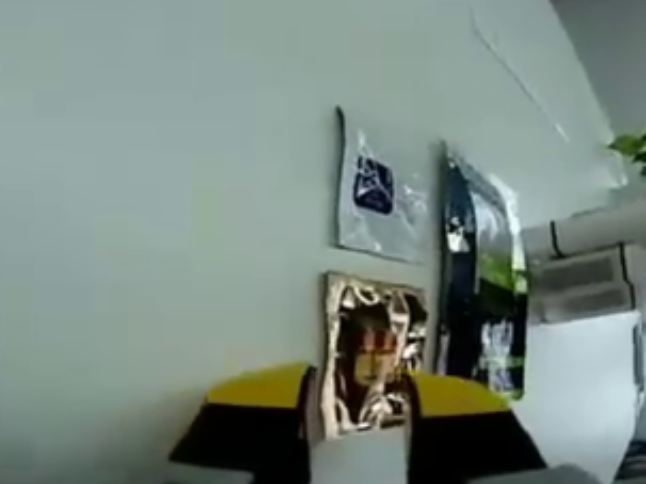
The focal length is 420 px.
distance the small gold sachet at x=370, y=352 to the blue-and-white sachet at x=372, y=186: 71 mm
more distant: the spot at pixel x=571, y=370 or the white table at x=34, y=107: The spot at pixel x=571, y=370
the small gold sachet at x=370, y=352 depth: 162 mm
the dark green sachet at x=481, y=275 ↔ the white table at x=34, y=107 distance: 229 mm
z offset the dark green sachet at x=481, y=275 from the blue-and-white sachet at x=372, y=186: 51 mm
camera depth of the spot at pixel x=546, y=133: 440 mm
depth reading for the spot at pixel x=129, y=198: 107 mm
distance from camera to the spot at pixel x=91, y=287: 97 mm
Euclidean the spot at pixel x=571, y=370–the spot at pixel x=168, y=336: 419 mm
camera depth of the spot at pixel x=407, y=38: 230 mm
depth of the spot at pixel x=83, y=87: 99 mm
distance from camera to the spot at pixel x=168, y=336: 110 mm
